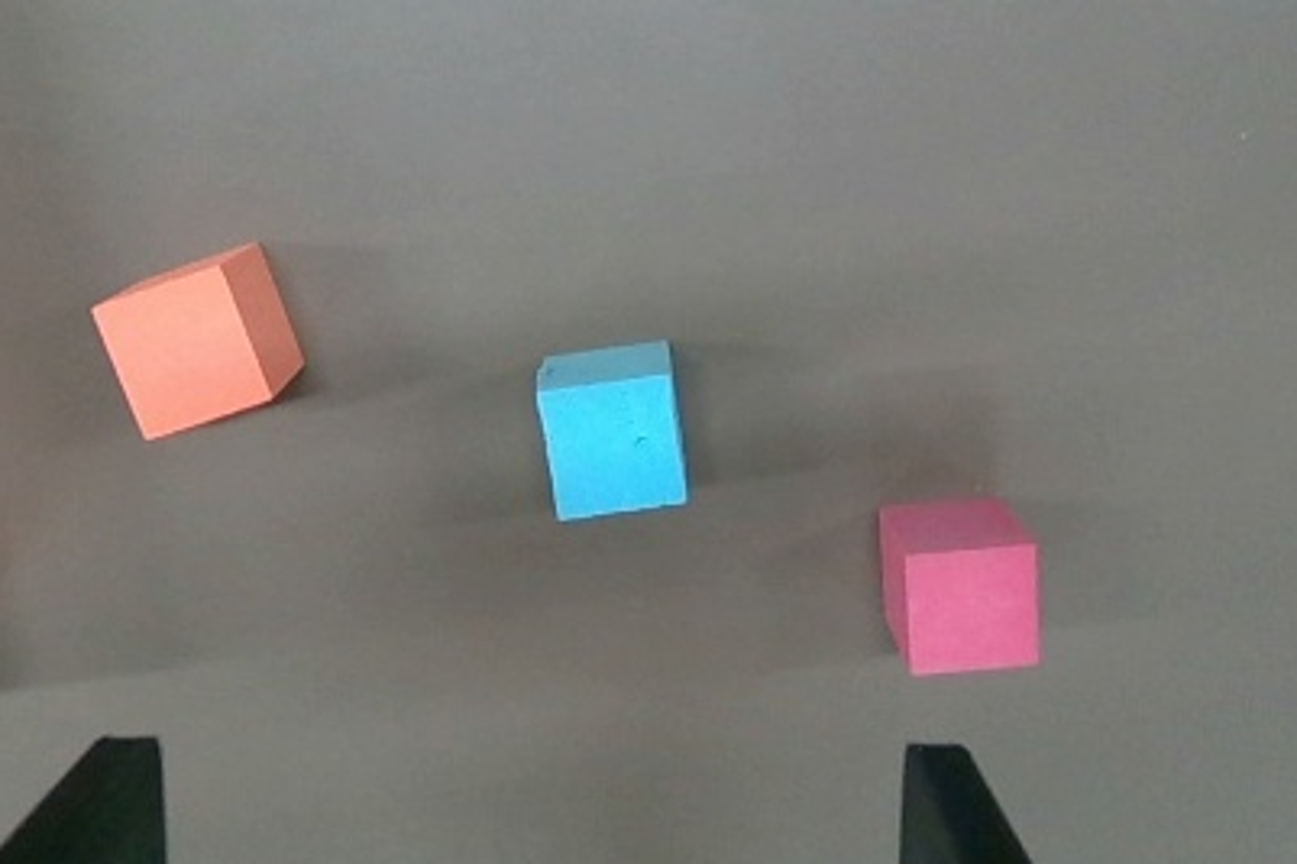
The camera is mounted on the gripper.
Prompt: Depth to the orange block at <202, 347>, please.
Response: That's 53.0 cm.

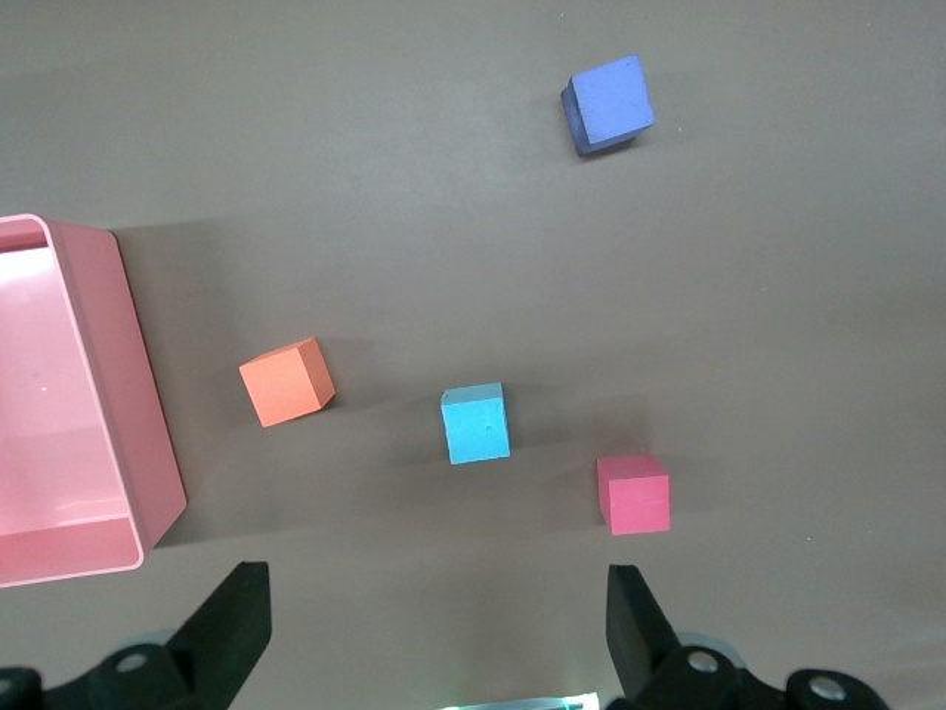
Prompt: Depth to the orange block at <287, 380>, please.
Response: That's 53.2 cm.

